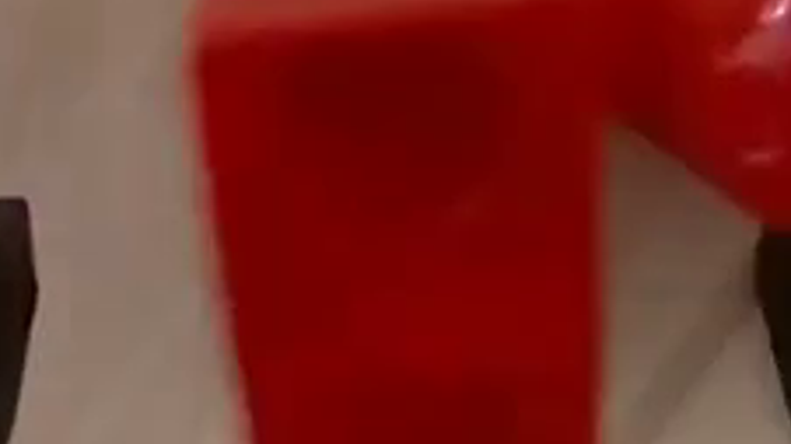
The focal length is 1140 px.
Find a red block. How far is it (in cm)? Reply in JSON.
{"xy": [397, 71], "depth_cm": 8.0}
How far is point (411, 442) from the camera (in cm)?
9.1
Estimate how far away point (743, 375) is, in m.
0.138
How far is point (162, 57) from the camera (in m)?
0.125
